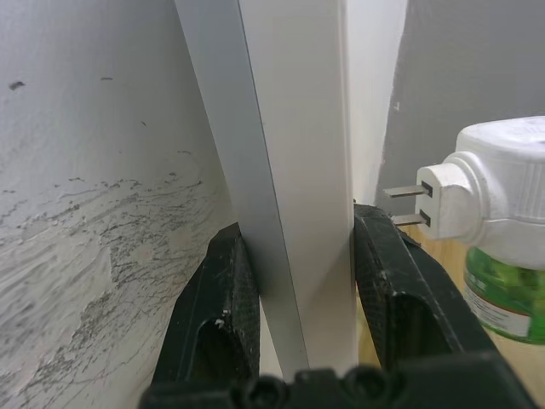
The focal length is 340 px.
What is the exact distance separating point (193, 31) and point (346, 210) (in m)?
0.050

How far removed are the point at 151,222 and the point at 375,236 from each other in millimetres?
82

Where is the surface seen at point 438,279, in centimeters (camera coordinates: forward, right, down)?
(6.4, 3.2, 1.5)

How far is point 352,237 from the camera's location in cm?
8.0

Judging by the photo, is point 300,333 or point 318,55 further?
point 300,333

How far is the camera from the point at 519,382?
0.051m

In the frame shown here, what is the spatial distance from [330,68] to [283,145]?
0.057 feet

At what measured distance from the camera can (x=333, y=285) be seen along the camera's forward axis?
8.5cm

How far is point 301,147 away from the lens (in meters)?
0.069

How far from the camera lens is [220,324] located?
0.063 meters

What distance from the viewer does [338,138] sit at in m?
0.070

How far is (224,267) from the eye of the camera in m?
0.074

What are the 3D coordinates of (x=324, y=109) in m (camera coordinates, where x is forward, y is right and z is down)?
(0.068, 0.010, -0.019)

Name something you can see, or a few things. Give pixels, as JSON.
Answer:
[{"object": "prongs", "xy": [405, 192]}]

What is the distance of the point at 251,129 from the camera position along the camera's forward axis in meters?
0.068

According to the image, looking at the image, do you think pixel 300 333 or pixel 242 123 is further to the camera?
pixel 300 333

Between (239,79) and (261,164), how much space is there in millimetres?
17
